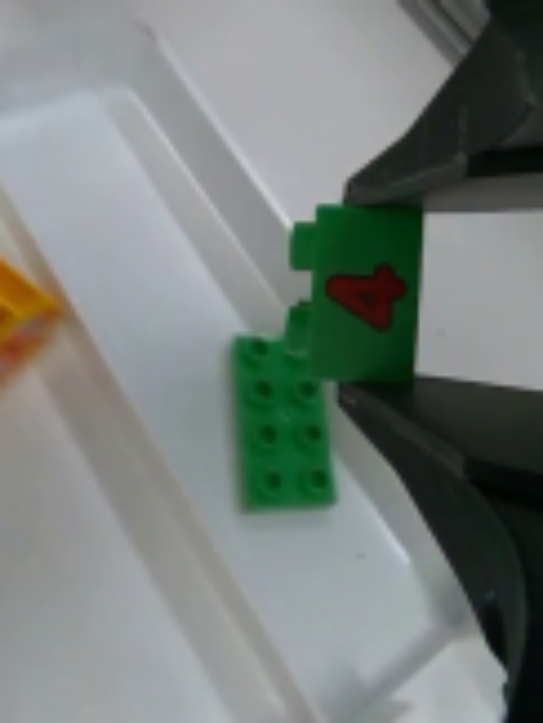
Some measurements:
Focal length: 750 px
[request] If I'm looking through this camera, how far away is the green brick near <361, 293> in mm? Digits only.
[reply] 129
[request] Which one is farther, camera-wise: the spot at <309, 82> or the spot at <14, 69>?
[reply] spot at <309, 82>
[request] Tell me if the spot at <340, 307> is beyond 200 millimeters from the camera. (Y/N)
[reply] N.
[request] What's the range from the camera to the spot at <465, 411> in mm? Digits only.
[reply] 110
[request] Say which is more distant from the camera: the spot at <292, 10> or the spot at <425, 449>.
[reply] spot at <292, 10>
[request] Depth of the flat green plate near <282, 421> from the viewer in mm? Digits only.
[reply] 272
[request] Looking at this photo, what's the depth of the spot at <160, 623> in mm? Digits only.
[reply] 248
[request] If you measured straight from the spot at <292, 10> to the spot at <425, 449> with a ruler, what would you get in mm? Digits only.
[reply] 339
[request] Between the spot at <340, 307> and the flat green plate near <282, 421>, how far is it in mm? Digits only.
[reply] 147
